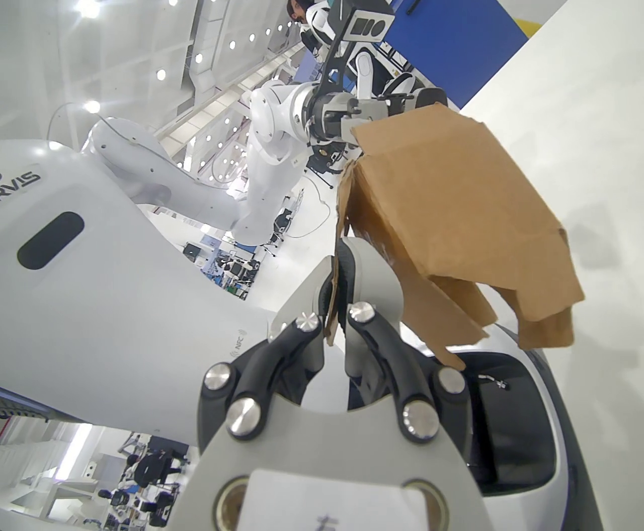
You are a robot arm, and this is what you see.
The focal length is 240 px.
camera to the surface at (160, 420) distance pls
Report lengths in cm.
That's 26.8 cm.

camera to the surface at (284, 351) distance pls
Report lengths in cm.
That's 7.4 cm.

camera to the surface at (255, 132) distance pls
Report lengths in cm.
That's 38.9 cm.

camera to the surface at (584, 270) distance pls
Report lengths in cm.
That's 23.2 cm.

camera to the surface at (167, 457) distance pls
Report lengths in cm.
That's 357.7 cm.

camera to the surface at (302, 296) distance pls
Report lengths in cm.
That's 9.9 cm.

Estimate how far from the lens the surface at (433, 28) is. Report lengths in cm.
I'd say 101.6 cm.

